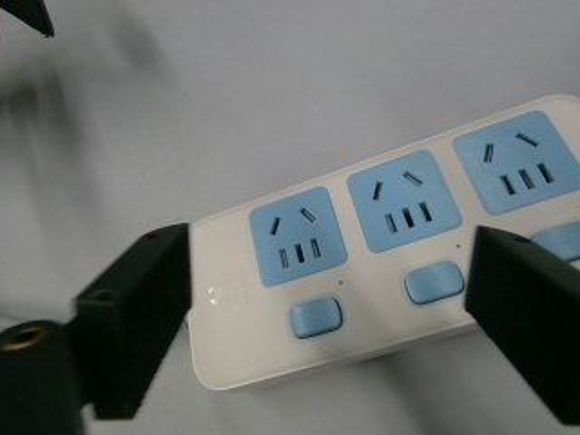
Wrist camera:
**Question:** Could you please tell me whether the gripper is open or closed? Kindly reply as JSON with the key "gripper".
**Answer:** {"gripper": "open"}

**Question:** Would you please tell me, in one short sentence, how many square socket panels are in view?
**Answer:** There are three square socket panels in view.

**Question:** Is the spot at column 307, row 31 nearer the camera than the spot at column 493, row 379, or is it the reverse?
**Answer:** The spot at column 493, row 379

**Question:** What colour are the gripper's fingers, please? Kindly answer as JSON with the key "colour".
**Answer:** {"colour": "black"}

